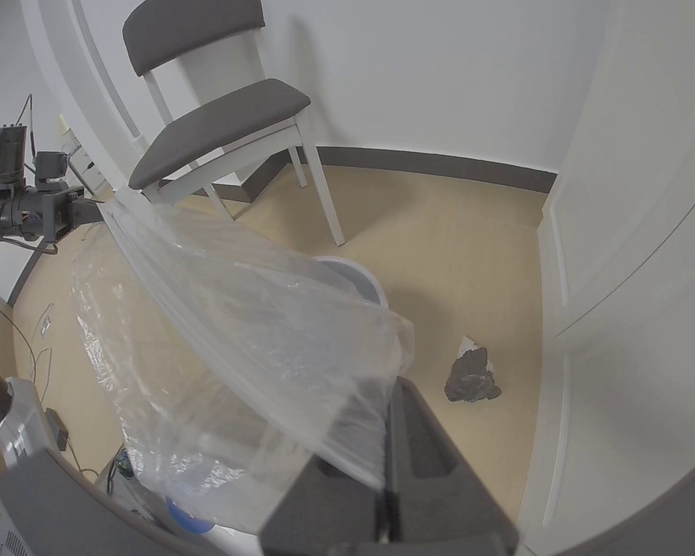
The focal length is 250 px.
**Distance of the spot at pixel x=204, y=116 from the lens? Tell me briefly.**
Estimated at 479 mm.

**Of the two, the spot at pixel x=607, y=221 and the spot at pixel x=479, y=251, which one is farther back? Tell me briefly.**
My answer is the spot at pixel x=479, y=251.

**Could you tell me how far apart the spot at pixel x=570, y=320 and the spot at pixel x=561, y=87 really are? Tell me briefly.**
Just about 639 mm.

**What's the distance from my viewpoint to the spot at pixel x=570, y=320? Tell me briefly.**
It's roughly 337 mm from the lens.

**nearer the camera? the spot at pixel x=448, y=180 or the spot at pixel x=561, y=87
Tell me briefly.**
Going with the spot at pixel x=561, y=87.

**Find the depth of the spot at pixel x=331, y=103. Tell me briefly.**
Estimated at 769 mm.

